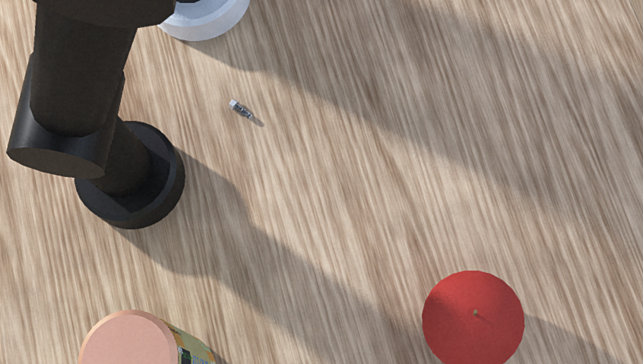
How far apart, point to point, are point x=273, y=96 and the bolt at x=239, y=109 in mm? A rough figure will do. Approx. 30 mm.
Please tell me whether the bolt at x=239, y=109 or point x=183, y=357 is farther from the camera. The bolt at x=239, y=109.
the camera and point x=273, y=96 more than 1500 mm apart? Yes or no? No.
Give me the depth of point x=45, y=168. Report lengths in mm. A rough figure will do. Approx. 608 mm.
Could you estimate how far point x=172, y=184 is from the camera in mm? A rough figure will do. Approx. 709 mm.
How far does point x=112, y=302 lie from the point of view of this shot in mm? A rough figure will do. Approx. 719 mm.
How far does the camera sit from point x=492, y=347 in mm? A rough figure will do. Approx. 618 mm.
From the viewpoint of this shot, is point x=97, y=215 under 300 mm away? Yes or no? No.
